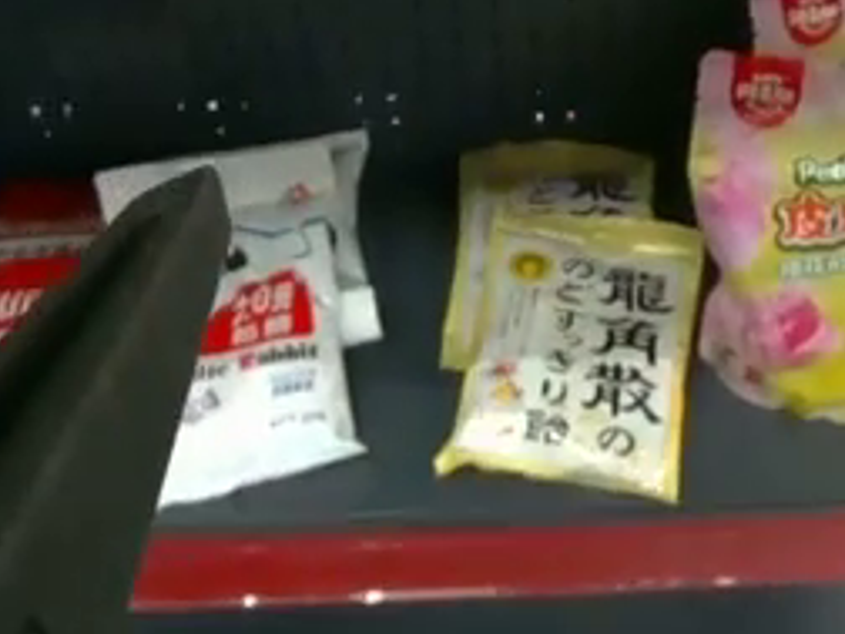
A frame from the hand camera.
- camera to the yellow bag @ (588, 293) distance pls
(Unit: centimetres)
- roughly 66.6 cm
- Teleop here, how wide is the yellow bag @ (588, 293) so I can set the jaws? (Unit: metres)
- roughly 0.117 m
